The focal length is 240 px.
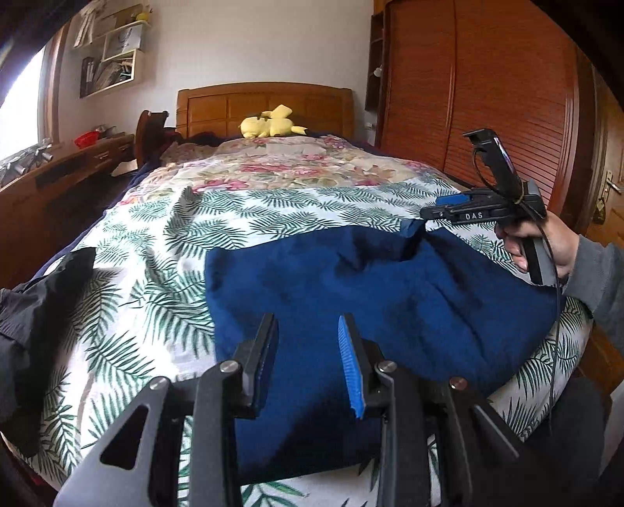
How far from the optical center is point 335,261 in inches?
13.52

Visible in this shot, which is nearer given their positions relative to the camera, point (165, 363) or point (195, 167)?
point (165, 363)

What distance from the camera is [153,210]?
55.2cm

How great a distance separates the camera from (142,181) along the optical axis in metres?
0.833

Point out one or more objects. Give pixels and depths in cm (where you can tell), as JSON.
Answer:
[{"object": "wooden wardrobe", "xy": [488, 98]}, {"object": "palm-leaf bed cover", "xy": [156, 281], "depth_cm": 29.9}, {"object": "black garment", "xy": [35, 312]}, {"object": "long wooden desk", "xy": [59, 176]}, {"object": "dark blue garment", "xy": [390, 289], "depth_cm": 29.1}, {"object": "yellow plush toy", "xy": [269, 125], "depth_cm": 151.7}]

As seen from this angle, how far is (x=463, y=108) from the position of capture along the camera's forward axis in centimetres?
83.7

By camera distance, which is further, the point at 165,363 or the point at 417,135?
the point at 417,135

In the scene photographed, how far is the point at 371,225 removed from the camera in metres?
0.532

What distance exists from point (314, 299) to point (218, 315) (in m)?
0.110

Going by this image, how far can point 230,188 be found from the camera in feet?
2.289

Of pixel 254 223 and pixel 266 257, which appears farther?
pixel 254 223

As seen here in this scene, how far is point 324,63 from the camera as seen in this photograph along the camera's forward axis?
5.094 ft

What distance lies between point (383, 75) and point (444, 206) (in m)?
1.741

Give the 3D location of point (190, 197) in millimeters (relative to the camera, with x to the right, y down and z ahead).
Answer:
(-333, -172, 593)

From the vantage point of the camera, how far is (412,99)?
1197mm

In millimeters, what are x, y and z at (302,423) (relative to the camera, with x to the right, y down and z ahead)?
(-5, 124, 151)

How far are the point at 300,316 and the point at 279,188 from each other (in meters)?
0.552

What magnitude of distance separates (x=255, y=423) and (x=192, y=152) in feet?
4.954
